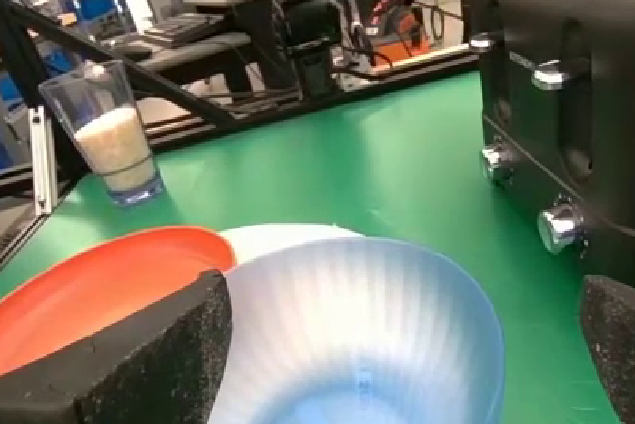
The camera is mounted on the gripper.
Input: how much the gripper must go left-right, up-down and front-back for touching the blue bowl seen at (357,407)? No need to be exact. Reply in plain English.
Output: Move 0.01m to the left, 0.13m down and 0.11m forward.
